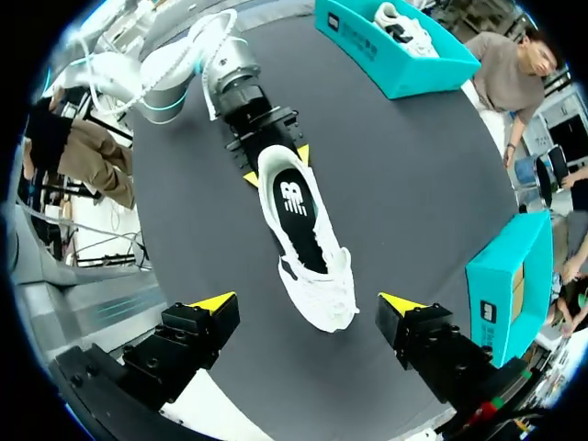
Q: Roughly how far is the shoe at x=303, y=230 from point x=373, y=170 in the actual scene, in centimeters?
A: Looks like 17.1 cm.
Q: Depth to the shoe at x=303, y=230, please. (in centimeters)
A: Maybe 29.6 cm.
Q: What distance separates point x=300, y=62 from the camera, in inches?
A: Approximately 13.5 in.
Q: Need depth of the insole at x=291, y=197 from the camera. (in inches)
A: The camera is 11.6 in from the insole at x=291, y=197.
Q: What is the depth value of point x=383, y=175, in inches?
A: About 13.0 in from the camera.
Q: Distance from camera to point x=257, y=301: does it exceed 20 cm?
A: yes
